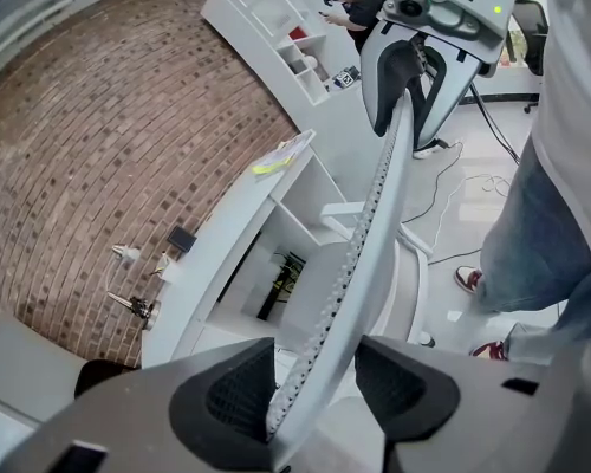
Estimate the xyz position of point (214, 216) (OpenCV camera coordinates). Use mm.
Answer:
(-425, -104, 903)

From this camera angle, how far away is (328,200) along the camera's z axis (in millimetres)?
1049

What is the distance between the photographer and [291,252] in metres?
1.256

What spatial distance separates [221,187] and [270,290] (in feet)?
2.605

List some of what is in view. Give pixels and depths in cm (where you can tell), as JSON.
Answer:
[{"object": "white worktop", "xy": [231, 225], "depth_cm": 66.5}, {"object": "brick wall", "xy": [85, 154]}]

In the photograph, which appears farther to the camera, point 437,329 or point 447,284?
point 447,284

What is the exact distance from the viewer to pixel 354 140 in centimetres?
124.8

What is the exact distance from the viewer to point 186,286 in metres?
0.615

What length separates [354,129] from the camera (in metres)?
1.172

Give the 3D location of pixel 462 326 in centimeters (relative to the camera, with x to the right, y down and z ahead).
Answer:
(71.3, 38.6, 52.2)

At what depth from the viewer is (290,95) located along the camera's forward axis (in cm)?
116.2

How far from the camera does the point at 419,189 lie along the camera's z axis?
1077mm

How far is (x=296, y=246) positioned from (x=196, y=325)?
68.8 cm

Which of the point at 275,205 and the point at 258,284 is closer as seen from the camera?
the point at 275,205

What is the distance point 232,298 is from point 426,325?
105.2 cm

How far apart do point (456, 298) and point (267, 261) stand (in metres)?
1.097

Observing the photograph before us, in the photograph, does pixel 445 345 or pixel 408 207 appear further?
pixel 408 207

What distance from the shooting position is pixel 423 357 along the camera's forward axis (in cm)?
5.7
